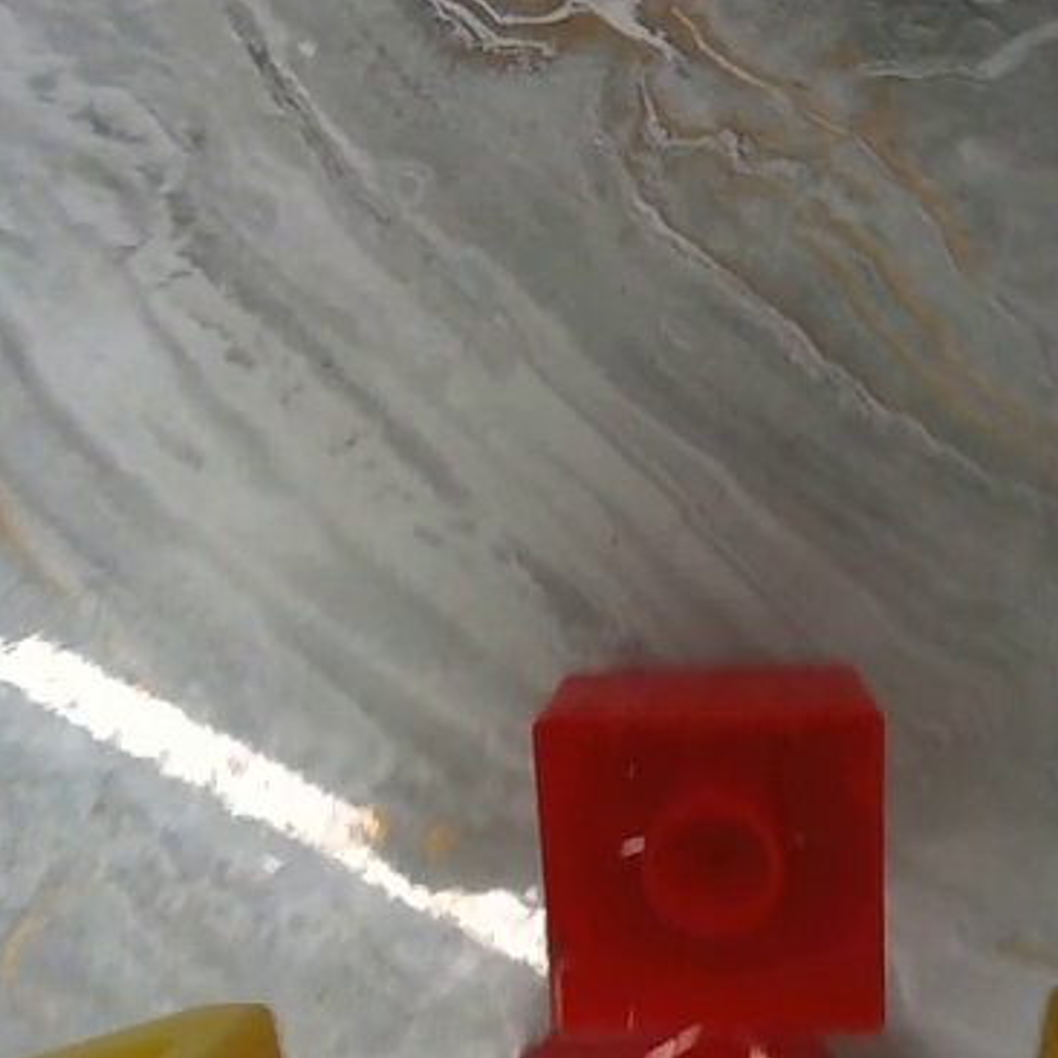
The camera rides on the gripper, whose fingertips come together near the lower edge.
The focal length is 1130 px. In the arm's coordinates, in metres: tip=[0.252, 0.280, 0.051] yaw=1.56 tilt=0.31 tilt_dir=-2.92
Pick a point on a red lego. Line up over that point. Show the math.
Red lego: at (712, 799)
Spot straight below the gripper: (671, 971)
Gap right in the image ≈ 0.004 m
Gap up in the image ≈ 0.017 m
Image right, in the arm's axes = (cos(yaw), sin(yaw)) = (cos(1.56), sin(1.56)) = (0.011, 1.000)
Image up, in the arm's axes = (-sin(yaw), cos(yaw)) = (-1.000, 0.011)
Move = gap right * image right + gap up * image up = 0.004 * (0.011, 1.000) + 0.017 * (-1.000, 0.011) = (-0.017, 0.004) m
New position = tip + move = (0.252, 0.280) + (-0.017, 0.004) = (0.235, 0.284) m
Length of the move = sqrt((-0.017)^2 + 0.004^2) = 0.017 m
Lined up before moving (within 0.02 m)? 0.017 < 0.02, so yes
